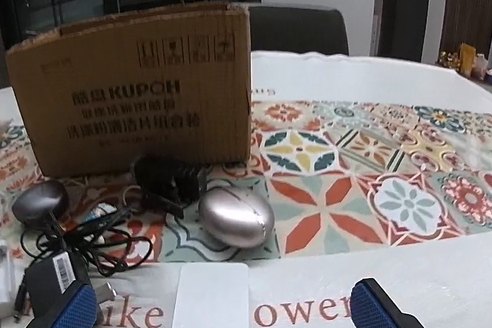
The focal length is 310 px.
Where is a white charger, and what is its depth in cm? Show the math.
Location: (211, 308)
Edges: (172, 314), (250, 314)
Span in pixels = 250 - 172 = 78 px
Real span: about 4.3 cm
Depth = focal length * real span / span in pixels = 310 * 4.3 / 78 = 17.1 cm
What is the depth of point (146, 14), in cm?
32.2
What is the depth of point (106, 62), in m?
0.235
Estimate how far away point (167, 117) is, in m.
0.274
